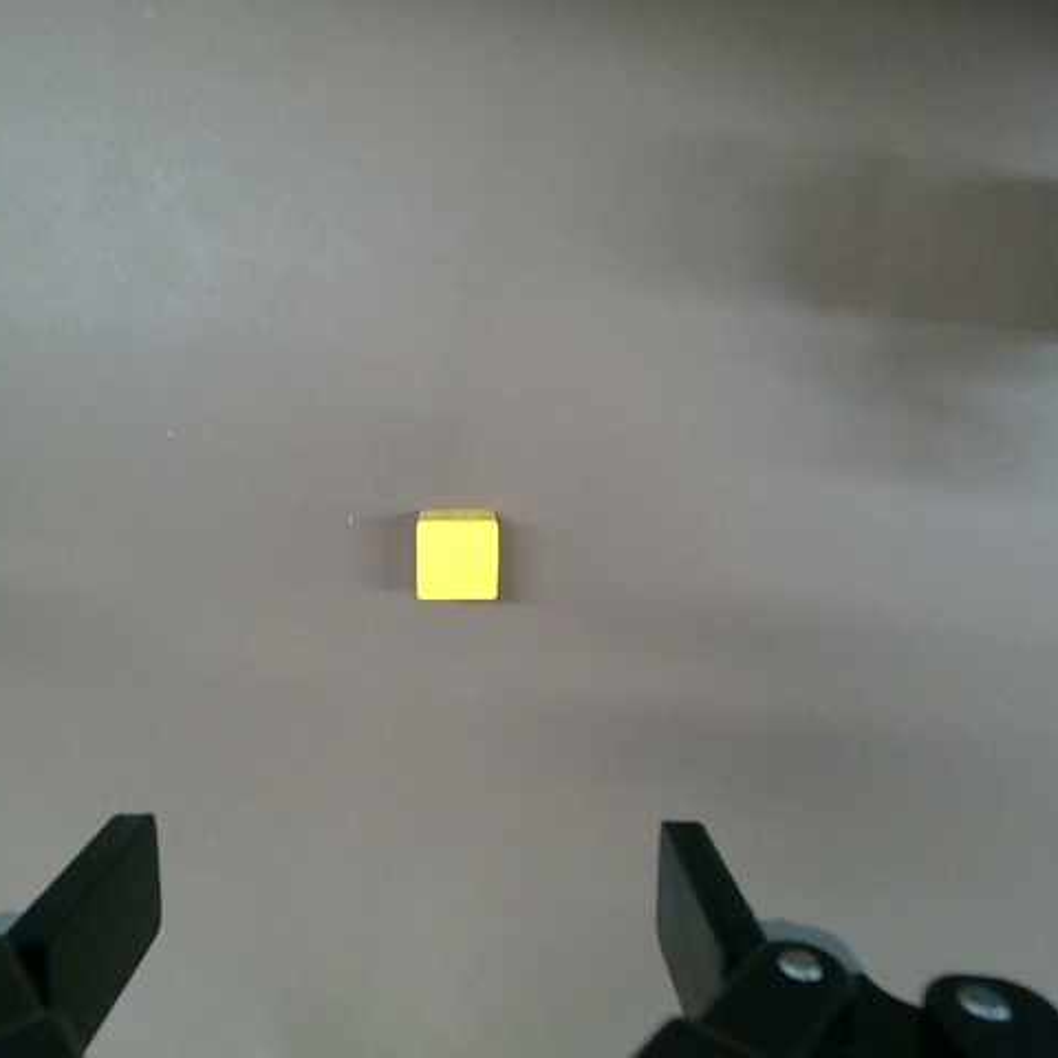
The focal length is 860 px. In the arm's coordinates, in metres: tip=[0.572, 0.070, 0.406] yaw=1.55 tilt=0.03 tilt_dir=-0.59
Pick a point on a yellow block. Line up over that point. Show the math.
Yellow block: pixel (459, 541)
Where the gripper would land: (459, 547)
Error right in the picture ≈ 0.001 m
Error up in the picture ≈ 0.004 m
Picture right, in the arm's axes = (cos(yaw), sin(yaw)) = (cos(1.55), sin(1.55)) = (0.021, 1.000)
Picture up, in the arm's axes = (-sin(yaw), cos(yaw)) = (-1.000, 0.021)
Move = error right × picture right + error up × picture up = 0.001 × (0.021, 1.000) + 0.004 × (-1.000, 0.021) = (-0.004, 0.001) m
New position = tip + move = (0.572, 0.070) + (-0.004, 0.001) = (0.568, 0.071) m
Distance to move = √((-0.004)² + 0.001²) = 0.004 m
Lined up already (within 0.02 m)? 0.004 < 0.02, so yes
